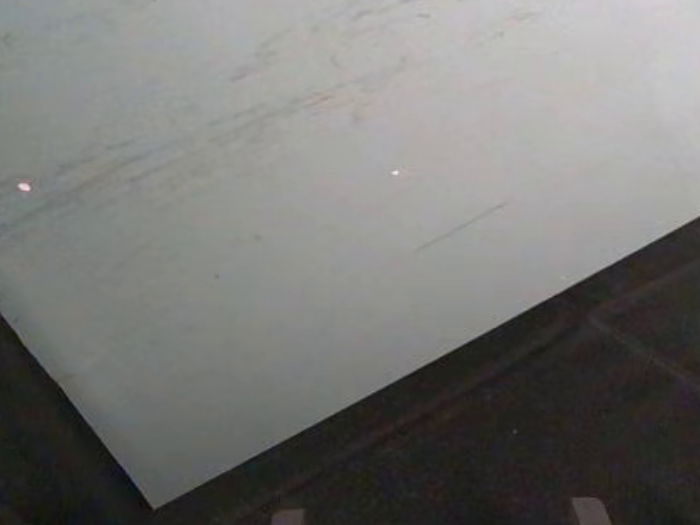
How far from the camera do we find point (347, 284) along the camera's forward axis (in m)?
0.733

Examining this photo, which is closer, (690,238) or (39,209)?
(690,238)

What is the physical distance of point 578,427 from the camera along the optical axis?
32.9cm

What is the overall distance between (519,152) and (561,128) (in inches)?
2.30

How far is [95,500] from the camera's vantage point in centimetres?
65.2

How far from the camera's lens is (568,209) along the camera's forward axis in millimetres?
778

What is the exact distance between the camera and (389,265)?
0.739 metres

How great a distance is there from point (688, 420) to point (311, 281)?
46.5 cm

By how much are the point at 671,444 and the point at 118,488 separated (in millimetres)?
548

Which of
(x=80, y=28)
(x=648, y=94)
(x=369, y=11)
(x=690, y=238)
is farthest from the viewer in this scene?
(x=648, y=94)

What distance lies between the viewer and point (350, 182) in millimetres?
700

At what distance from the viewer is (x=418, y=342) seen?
0.776 metres

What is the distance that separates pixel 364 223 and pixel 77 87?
298 millimetres

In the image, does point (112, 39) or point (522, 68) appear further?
point (522, 68)

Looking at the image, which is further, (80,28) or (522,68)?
(522,68)

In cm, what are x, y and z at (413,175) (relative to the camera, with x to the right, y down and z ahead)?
(6.9, -9.3, 71.5)

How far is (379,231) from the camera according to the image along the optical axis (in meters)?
0.725

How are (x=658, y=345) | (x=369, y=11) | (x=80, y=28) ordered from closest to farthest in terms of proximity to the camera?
(x=658, y=345) → (x=80, y=28) → (x=369, y=11)

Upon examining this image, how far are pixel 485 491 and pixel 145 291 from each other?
457 mm

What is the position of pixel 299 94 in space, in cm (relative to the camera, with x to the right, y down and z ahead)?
(-4.8, -16.4, 66.1)

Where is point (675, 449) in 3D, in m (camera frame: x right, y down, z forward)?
(0.151, 0.087, 0.296)

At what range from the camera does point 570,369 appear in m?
0.366

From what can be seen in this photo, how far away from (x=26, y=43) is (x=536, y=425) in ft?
1.719
